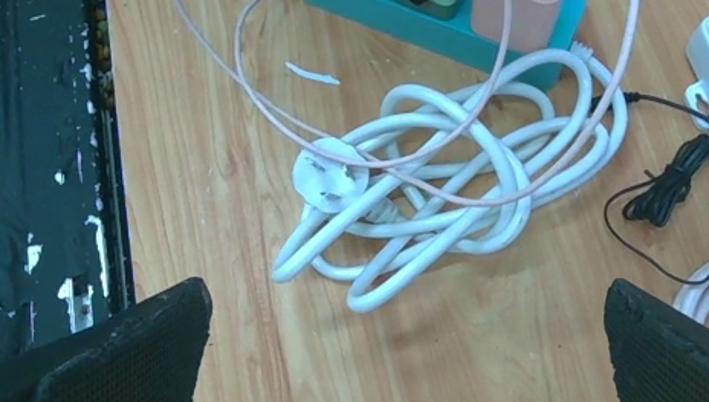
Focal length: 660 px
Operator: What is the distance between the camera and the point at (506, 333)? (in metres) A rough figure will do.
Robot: 0.32 m
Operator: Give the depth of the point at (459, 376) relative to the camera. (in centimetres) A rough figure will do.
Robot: 31 cm
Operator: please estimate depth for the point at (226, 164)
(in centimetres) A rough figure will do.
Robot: 36 cm
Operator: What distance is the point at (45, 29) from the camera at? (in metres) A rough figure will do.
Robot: 0.41 m
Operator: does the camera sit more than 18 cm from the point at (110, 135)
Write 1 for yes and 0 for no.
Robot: 1
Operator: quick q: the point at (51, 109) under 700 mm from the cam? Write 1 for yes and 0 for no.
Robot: 1
